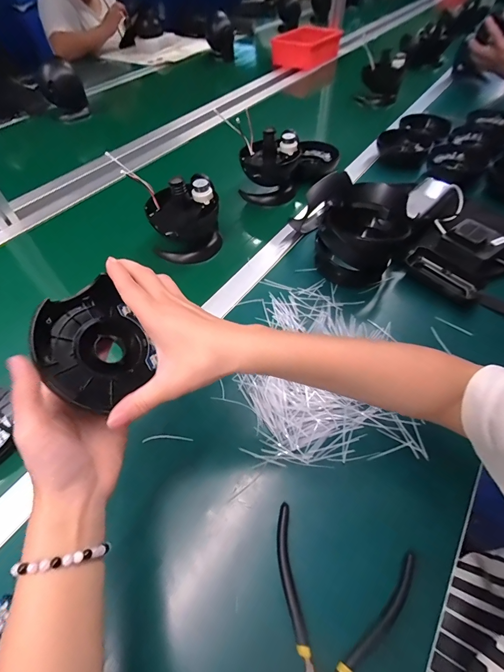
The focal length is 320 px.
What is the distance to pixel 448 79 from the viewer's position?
110.4cm

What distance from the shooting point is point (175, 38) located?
4.607 feet

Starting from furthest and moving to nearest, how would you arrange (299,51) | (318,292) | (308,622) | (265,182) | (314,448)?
1. (299,51)
2. (265,182)
3. (318,292)
4. (314,448)
5. (308,622)

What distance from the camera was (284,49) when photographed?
44.64 inches

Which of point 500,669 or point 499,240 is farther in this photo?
point 499,240

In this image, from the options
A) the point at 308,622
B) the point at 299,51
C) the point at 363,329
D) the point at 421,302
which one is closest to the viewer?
the point at 308,622

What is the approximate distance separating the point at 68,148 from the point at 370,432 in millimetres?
1342

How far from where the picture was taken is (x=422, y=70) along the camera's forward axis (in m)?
1.250

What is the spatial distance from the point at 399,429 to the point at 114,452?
29.2cm

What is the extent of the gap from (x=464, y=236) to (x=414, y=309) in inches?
5.08

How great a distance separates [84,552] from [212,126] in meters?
0.862

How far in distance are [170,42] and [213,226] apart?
4.474ft

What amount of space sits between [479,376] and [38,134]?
1.372 metres

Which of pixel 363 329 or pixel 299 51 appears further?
pixel 299 51

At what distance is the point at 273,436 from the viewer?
0.356 m

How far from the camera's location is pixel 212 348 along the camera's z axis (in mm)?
235

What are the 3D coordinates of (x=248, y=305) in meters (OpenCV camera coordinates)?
(-0.005, -0.045, 0.475)

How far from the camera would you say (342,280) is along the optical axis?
48.6 centimetres

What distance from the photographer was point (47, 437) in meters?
0.204

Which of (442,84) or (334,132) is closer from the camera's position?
(442,84)

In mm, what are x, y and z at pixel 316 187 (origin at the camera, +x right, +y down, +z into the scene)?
(99, -229, 497)

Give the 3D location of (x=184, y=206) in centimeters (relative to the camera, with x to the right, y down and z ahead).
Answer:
(-10.9, -20.8, 51.8)

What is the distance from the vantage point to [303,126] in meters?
1.524
